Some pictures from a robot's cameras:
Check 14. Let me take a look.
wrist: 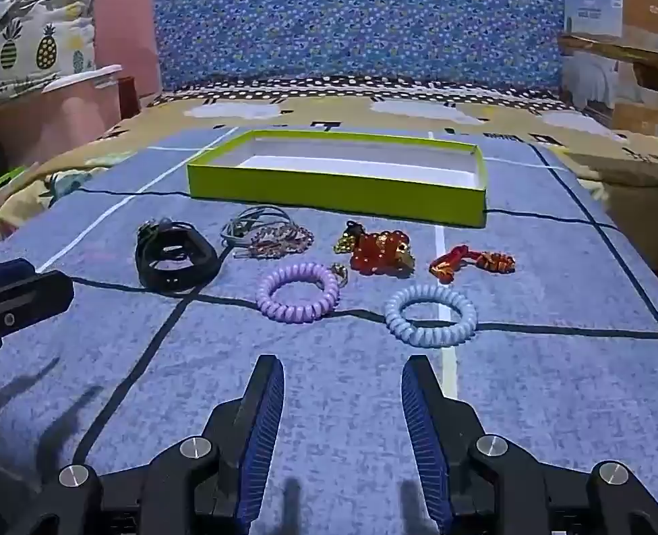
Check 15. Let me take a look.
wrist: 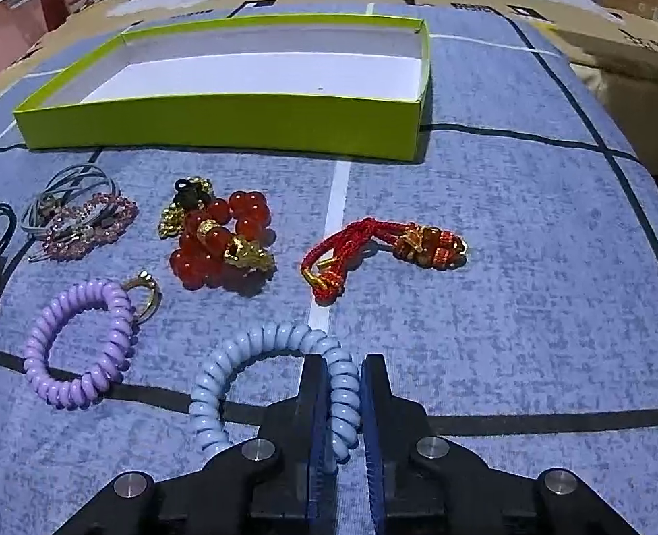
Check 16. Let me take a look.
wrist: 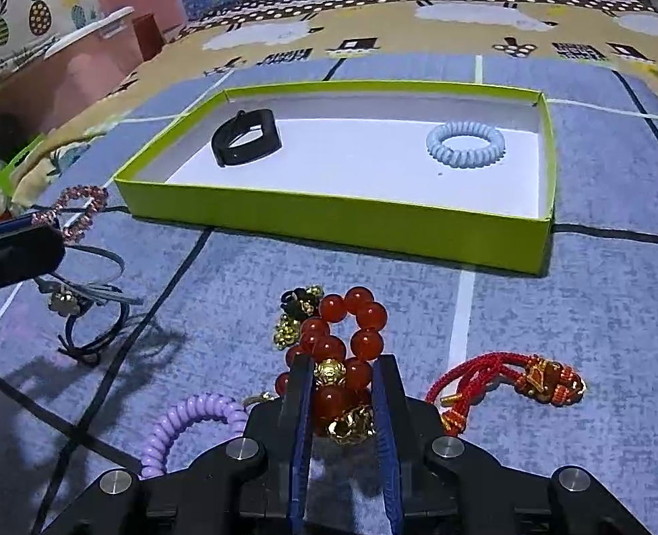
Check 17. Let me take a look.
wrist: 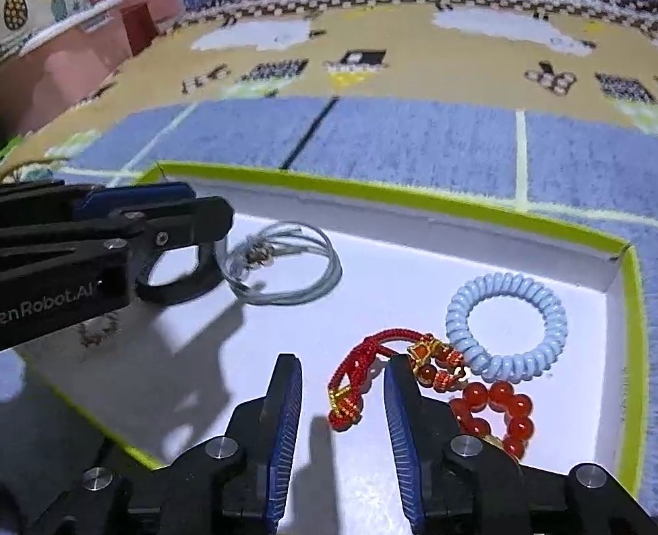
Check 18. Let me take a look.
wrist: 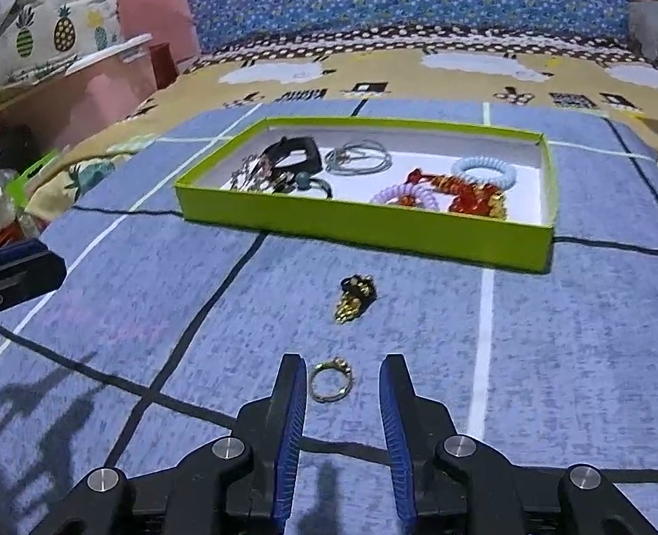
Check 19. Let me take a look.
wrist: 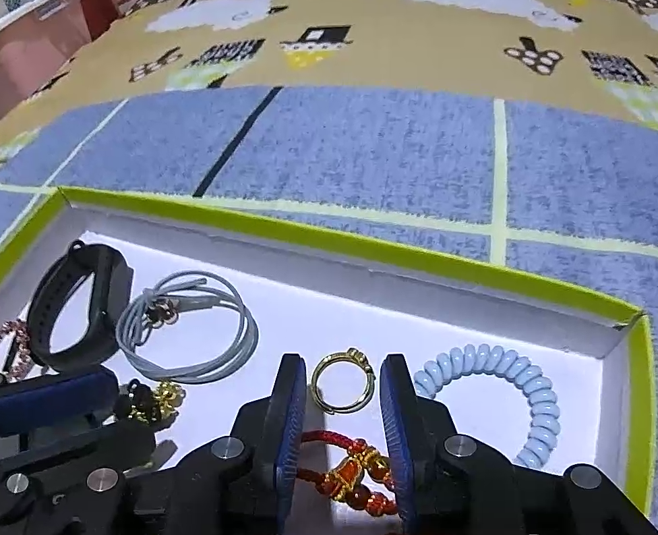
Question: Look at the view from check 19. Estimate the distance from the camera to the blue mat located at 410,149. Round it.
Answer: Somewhere near 21 centimetres.

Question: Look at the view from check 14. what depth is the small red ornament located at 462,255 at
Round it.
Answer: Roughly 28 centimetres from the viewpoint.

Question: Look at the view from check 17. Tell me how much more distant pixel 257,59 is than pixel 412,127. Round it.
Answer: About 38 centimetres further away.

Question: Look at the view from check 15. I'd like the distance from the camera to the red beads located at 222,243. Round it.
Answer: The camera is 14 centimetres from the red beads located at 222,243.

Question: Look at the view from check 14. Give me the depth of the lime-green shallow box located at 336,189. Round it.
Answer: I'd estimate 35 centimetres.

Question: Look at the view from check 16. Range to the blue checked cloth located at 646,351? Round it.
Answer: 14 centimetres or so.

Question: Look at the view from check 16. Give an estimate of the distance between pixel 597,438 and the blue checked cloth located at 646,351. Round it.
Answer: 5 centimetres or so.

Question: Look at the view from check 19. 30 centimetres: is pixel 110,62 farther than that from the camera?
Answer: Yes.

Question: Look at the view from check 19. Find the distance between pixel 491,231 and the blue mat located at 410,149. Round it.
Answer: I'd say 7 centimetres.

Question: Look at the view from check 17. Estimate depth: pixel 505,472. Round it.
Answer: 7 centimetres, roughly.

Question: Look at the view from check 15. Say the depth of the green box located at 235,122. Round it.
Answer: Close to 20 centimetres.

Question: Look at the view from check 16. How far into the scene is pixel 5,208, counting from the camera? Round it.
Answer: Depth: 82 centimetres.

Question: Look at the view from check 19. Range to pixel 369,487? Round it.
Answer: It's roughly 11 centimetres from the lens.

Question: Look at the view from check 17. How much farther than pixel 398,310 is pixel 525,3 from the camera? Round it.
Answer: About 65 centimetres.

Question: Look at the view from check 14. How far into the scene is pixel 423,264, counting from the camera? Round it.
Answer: Around 29 centimetres.

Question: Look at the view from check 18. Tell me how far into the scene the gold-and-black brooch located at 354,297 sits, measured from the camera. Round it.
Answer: Maybe 23 centimetres.

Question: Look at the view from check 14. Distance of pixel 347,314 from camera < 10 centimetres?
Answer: No.

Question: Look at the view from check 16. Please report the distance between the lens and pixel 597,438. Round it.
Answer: 12 centimetres or so.

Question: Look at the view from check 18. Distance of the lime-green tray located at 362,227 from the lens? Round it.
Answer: Close to 26 centimetres.

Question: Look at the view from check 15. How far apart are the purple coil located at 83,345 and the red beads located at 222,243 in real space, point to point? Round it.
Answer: Roughly 7 centimetres in a straight line.

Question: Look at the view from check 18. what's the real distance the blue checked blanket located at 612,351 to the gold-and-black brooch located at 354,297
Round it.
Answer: The distance is about 14 centimetres.

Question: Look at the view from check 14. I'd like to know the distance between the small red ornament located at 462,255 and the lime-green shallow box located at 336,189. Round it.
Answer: Straight line: 13 centimetres.

